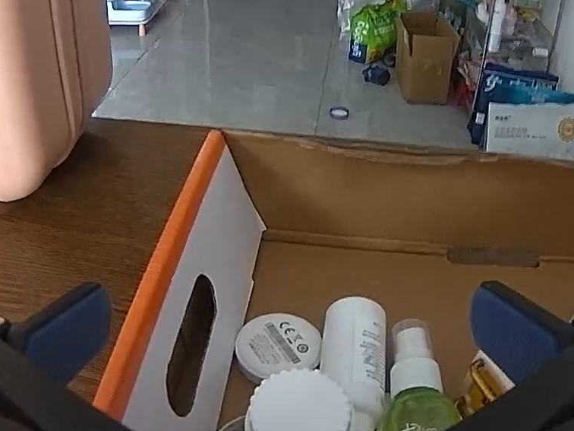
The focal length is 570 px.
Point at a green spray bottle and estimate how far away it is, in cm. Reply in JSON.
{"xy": [417, 401], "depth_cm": 20.5}
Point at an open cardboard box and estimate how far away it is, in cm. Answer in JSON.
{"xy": [485, 196], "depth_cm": 29.9}
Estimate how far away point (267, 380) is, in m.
0.197
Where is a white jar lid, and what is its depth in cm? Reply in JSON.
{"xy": [299, 409], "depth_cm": 18.7}
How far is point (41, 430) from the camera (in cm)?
6.3
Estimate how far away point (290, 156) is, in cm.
29.9
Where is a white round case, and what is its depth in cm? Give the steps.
Position in the image: (278, 344)
Edges: (235, 354), (320, 333)
Apparent span = sqrt((320 - 235)^2 + (354 - 333)^2) = 88 px
Real span ≈ 4.1 cm
Depth = focal length * real span / apparent span = 570 * 4.1 / 88 = 26.6 cm
